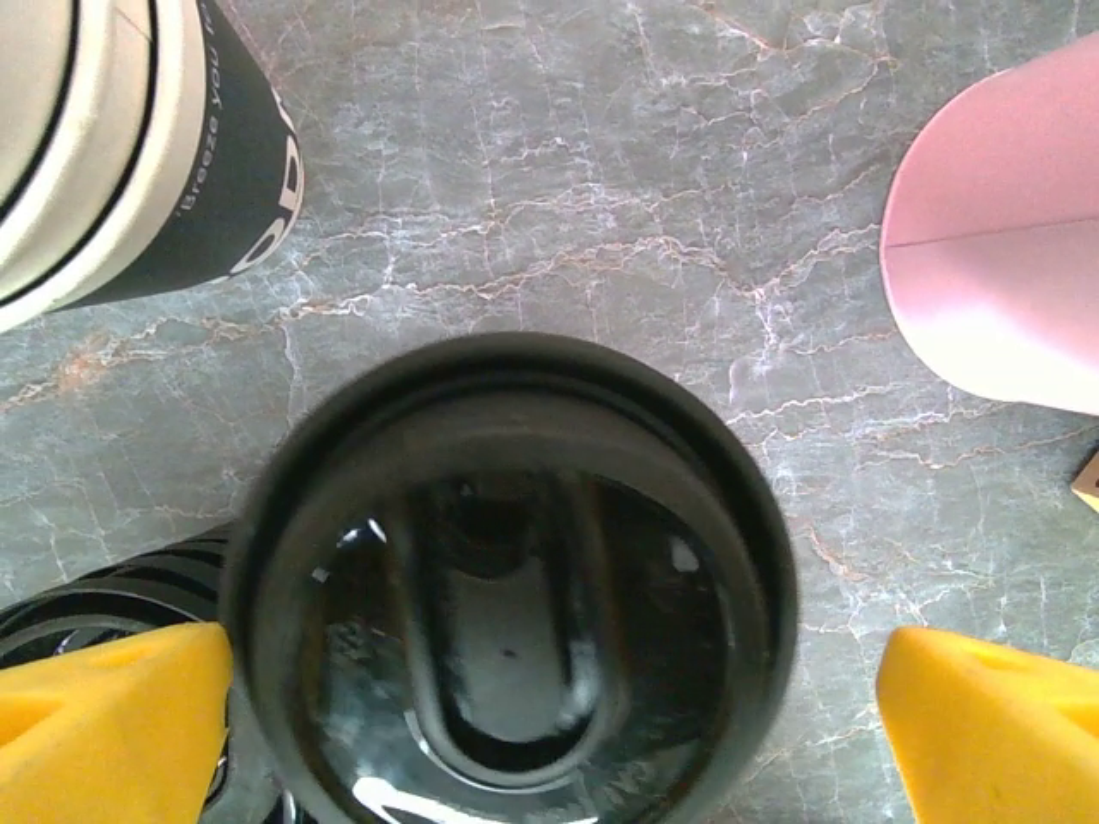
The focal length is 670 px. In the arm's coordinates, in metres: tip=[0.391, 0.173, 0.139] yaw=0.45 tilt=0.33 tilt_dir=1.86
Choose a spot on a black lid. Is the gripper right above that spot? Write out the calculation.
Black lid: pixel (509, 608)
Going straight down, the gripper lands at: (559, 658)
Gap right in the picture ~ -0.007 m
Gap up in the picture ~ 0.009 m
Picture right, in the arm's axes = (cos(yaw), sin(yaw)) = (cos(0.45), sin(0.45)) = (0.900, 0.435)
Picture up, in the arm's axes = (-sin(yaw), cos(yaw)) = (-0.435, 0.900)
Move = gap right * picture right + gap up * picture up = -0.007 * (0.900, 0.435) + 0.009 * (-0.435, 0.900) = (-0.010, 0.005) m
Target = tip + move = (0.391, 0.173) + (-0.010, 0.005) = (0.381, 0.178) m
Length of the move = sqrt((-0.010)**2 + 0.005**2) = 0.011 m
Lined up (within 0.02 m)? 0.011 < 0.02, so yes
